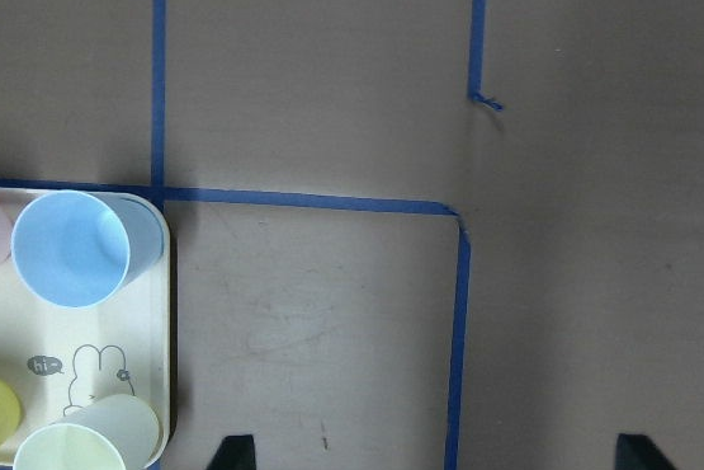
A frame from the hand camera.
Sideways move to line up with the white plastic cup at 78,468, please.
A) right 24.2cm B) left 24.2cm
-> B
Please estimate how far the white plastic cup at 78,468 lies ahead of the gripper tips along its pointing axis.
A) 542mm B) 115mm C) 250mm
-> C
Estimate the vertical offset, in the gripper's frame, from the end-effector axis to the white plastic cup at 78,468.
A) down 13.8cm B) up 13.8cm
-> A
